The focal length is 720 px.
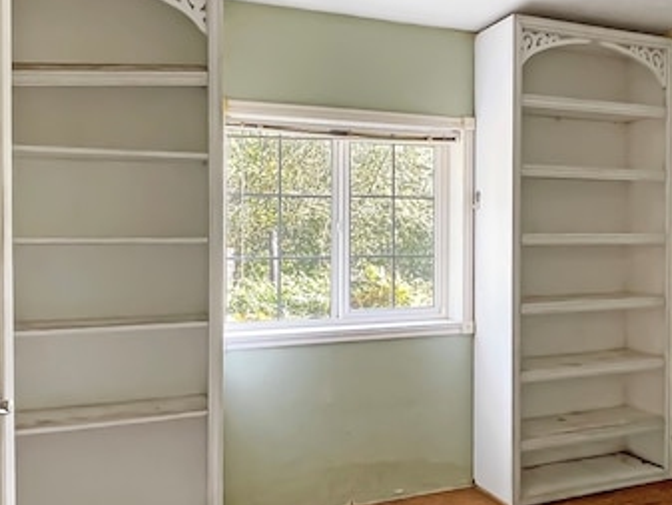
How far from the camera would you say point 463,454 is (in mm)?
3694

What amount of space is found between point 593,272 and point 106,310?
244 centimetres

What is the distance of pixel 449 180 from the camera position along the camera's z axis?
3771 millimetres

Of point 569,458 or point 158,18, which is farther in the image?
point 569,458

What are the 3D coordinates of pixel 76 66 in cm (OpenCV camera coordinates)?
(-95, -69, 296)

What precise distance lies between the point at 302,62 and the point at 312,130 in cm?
31

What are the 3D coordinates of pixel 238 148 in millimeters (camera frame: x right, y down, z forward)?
(-425, -468, 3442)

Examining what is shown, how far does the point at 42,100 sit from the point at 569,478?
2.92 m

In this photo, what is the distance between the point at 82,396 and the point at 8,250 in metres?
1.40

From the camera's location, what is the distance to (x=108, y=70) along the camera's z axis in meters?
2.91

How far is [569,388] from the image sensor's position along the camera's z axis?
12.4ft

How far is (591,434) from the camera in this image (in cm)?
353

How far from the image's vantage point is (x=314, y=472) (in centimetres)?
344

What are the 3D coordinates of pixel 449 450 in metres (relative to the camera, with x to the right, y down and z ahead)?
(0.59, 1.02, 3.67)

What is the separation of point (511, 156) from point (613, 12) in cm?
93

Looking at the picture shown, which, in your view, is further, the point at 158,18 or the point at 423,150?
the point at 423,150

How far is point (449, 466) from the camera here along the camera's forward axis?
12.0 feet

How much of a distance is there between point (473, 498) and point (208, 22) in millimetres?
2480

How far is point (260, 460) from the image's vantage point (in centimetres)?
335

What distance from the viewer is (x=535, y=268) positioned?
12.2 feet
